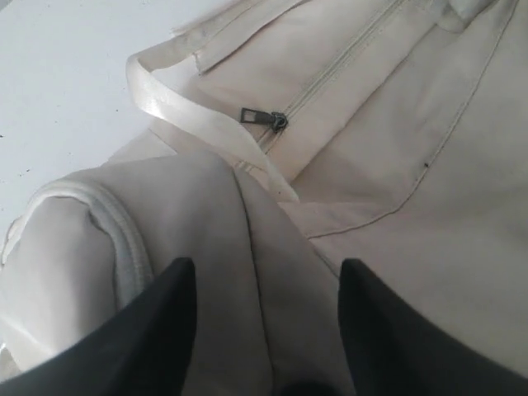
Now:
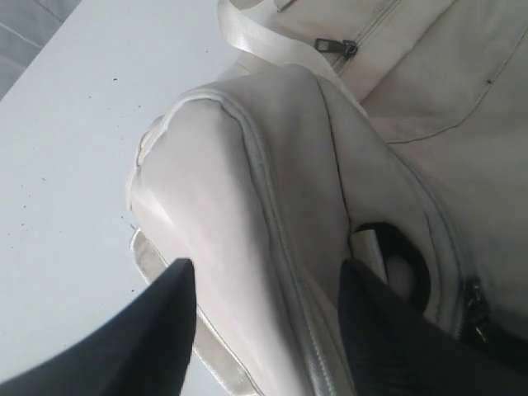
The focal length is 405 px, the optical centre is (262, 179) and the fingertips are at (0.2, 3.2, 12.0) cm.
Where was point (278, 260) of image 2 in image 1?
out of view
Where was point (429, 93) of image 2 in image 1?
[365, 174]
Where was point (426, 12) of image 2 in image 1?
[360, 89]
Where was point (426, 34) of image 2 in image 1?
[359, 111]
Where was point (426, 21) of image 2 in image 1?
[359, 99]
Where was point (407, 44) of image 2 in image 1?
[340, 121]
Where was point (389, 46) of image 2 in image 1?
[322, 122]
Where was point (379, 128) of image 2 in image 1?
[312, 217]
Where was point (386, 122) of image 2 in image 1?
[319, 208]
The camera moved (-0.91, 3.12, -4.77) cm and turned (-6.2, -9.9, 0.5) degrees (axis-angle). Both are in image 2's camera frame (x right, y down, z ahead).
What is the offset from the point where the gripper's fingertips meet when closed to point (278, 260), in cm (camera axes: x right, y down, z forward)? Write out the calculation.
Match in image 1: out of view, so can't triangulate
Depth: about 15.5 cm
Right of the camera = (x - centre x) * depth / focal length = (278 - 262) * 15.5 / 405 = 0.6 cm
Down from the camera = (y - centre y) * depth / focal length = (260 - 179) * 15.5 / 405 = 3.1 cm
From the fingertips = (right, down, depth) - fingertips = (0.6, 3.1, 15.5) - (0.2, 3.2, 12.0) = (0.4, -0.1, 3.5) cm
Is that point where the fingertips would close? no
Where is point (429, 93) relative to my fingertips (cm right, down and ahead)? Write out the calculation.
Match in image 1: (365, 174)
Lens distortion: small
Without the rotation = (365, 174) rotated by (6.2, 9.9, -0.5) degrees = (445, 127)
Shift in y = 127 - 93 = 34 px
Pixels from centre = 127 - 179 = -52 px
Depth = (focal length * move down - pixels from centre * move ahead) / shift = (405 * 3.12 - (-52) * (-4.77)) / 34 = (1263.6 - 248.04) / 34 = 1015.56 / 34 = 29.9 cm
Right of the camera = (x - centre x) * depth / focal length = (429 - 262) * 29.9 / 405 = 12.3 cm
Down from the camera = (y - centre y) * depth / focal length = (93 - 179) * 29.9 / 405 = -6.3 cm
From the fingertips = (right, down, depth) - fingertips = (12.3, -6.3, 29.9) - (0.2, 3.2, 12.0) = (12.1, -9.5, 17.9) cm
Is that point where the fingertips would close? no
